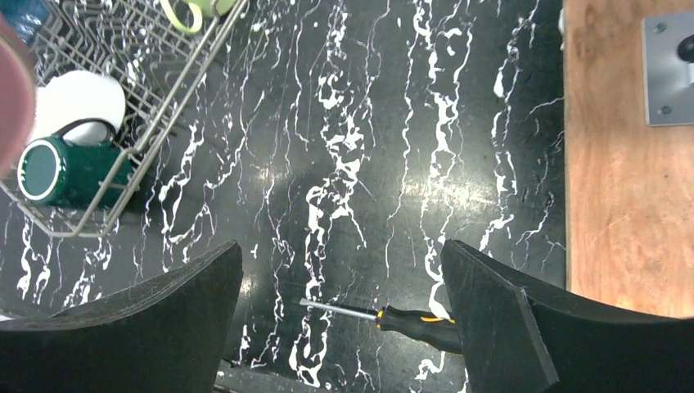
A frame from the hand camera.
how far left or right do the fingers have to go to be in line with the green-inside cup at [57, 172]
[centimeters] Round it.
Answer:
Left by 31 centimeters.
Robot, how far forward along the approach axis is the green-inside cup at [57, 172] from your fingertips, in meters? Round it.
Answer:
0.20 meters.
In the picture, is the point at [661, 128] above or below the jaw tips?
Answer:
Above.
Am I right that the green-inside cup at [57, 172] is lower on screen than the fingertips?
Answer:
No.
